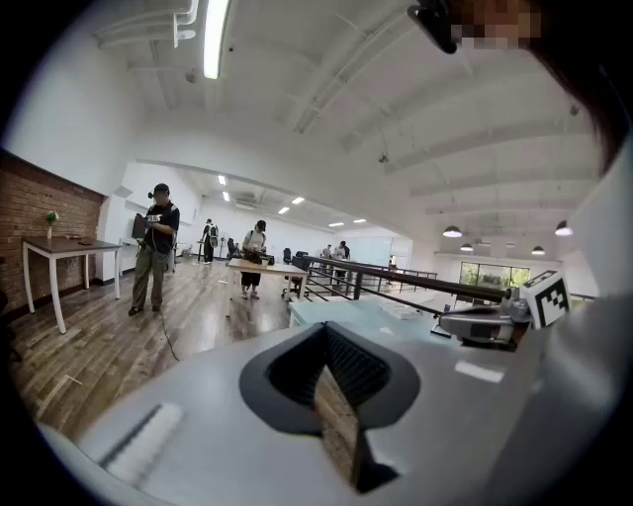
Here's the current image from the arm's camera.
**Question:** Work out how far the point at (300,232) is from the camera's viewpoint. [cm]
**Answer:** Roughly 569.9 centimeters from the viewpoint.

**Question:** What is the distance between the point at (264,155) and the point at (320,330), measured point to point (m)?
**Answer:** Estimated: 2.993 meters.

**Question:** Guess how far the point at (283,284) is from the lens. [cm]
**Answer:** 423.9 centimeters, roughly.

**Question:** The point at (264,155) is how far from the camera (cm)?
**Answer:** 231.2 centimeters from the camera.

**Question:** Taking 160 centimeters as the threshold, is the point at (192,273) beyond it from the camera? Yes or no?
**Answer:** yes

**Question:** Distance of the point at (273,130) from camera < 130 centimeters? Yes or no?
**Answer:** no

